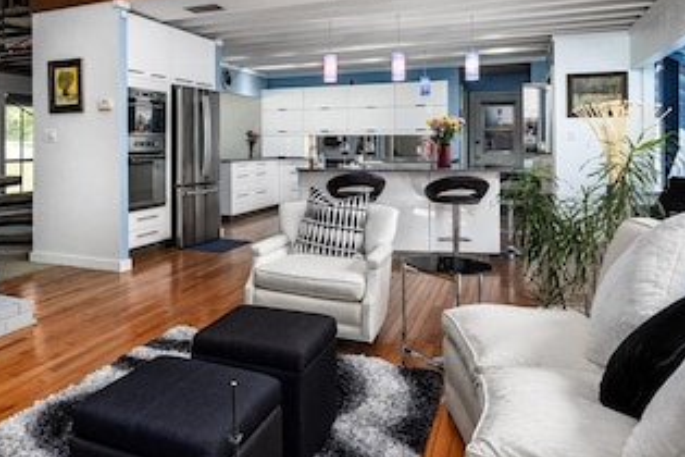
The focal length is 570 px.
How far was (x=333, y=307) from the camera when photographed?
3.28 metres

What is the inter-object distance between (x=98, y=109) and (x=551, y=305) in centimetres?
376

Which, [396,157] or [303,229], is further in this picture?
[396,157]

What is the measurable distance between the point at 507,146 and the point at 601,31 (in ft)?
11.0

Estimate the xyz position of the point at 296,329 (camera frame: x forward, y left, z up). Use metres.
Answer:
(2.28, 0.20, -0.37)

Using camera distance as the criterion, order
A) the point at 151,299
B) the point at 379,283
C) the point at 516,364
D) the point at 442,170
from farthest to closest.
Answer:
the point at 442,170
the point at 151,299
the point at 379,283
the point at 516,364

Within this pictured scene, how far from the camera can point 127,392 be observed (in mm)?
1609

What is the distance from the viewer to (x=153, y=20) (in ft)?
17.2

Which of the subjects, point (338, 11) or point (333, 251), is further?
point (338, 11)

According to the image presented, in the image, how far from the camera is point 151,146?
17.6ft

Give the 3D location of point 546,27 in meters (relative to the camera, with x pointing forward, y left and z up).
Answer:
(7.12, -2.32, 2.41)

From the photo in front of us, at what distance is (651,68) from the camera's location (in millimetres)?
7122

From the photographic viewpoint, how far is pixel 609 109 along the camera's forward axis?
3763 mm

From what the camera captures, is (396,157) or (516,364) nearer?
(516,364)

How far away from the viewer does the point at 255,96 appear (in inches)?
403

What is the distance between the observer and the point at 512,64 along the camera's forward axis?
10.00 meters

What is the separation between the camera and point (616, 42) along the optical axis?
7569 millimetres

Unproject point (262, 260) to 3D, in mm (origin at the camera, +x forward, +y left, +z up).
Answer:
(3386, 490, -170)

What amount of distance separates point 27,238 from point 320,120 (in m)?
5.40

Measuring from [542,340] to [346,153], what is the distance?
26.6 ft

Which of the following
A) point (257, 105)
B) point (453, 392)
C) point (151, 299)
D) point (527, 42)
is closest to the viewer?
point (453, 392)

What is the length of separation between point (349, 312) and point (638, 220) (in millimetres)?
1388

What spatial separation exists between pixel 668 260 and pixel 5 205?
6.73m
